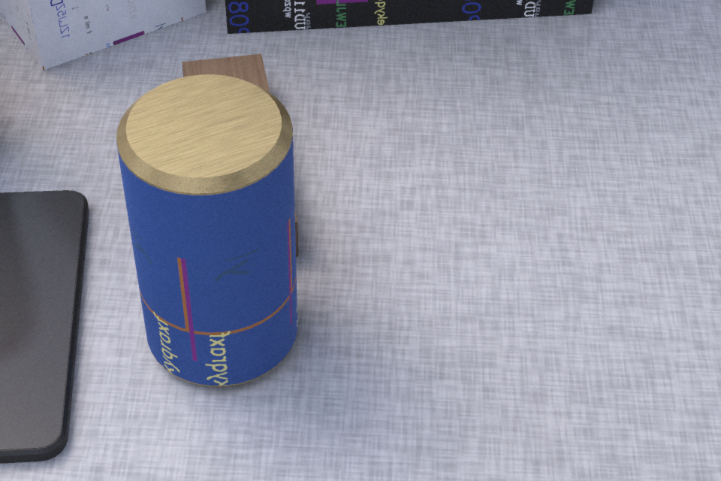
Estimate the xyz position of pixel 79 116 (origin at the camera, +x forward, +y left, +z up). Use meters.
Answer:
(0.679, 0.144, 0.063)

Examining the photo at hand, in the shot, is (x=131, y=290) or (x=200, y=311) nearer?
(x=200, y=311)

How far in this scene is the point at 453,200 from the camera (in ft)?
2.106

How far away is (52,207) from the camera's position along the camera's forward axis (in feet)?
2.042

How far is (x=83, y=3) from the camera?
2.264 feet

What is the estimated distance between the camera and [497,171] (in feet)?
2.154

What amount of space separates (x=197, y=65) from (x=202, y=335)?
0.625 feet

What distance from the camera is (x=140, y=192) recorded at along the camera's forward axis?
486 mm

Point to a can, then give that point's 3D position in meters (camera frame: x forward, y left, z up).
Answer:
[212, 226], at (0.487, 0.054, 0.005)

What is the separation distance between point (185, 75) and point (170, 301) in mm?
180

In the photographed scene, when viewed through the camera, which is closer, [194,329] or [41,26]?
[194,329]

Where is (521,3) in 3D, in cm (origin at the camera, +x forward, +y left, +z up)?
(73.5, -9.0, 13.2)

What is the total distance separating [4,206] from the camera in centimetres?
62.2

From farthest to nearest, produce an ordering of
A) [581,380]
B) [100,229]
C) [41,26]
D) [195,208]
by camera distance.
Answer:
[41,26], [100,229], [581,380], [195,208]

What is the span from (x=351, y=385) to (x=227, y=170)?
0.428 ft

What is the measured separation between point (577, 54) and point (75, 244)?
0.963ft

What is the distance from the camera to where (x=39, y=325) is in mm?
572

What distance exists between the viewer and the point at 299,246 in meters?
0.619
